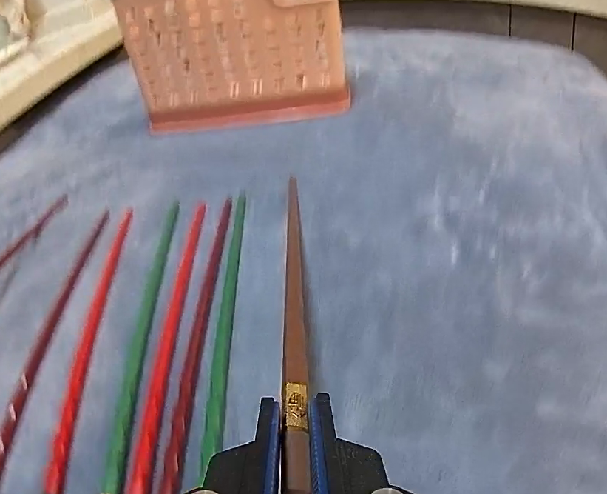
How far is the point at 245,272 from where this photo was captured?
0.247m

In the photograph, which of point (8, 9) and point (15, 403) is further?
point (8, 9)

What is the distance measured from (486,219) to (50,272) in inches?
10.92

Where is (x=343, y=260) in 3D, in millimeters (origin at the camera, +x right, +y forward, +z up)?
(21, 245, -7)

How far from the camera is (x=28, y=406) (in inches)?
7.68

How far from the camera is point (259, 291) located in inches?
9.29

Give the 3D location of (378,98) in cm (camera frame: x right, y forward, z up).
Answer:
(6.7, 39.6, 13.5)

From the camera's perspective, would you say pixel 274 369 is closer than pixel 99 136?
Yes

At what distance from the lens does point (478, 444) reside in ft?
0.520

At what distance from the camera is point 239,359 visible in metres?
0.205

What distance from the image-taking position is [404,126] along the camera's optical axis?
1.146 ft

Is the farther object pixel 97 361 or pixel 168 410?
pixel 97 361

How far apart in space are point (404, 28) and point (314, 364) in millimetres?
715

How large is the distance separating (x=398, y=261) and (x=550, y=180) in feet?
0.448

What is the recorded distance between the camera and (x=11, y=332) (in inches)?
9.27

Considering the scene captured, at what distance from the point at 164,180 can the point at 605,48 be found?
2.559ft

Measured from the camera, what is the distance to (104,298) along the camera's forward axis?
0.803 ft

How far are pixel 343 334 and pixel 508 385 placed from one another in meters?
0.079

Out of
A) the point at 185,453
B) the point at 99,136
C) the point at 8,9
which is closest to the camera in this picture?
the point at 185,453

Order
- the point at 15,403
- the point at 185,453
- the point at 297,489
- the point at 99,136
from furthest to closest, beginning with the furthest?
the point at 99,136
the point at 15,403
the point at 185,453
the point at 297,489

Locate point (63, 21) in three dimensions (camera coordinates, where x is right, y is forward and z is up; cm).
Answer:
(-51.7, 82.1, 51.0)

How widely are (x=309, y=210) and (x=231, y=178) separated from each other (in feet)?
0.239

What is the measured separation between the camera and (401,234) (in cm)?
25.4
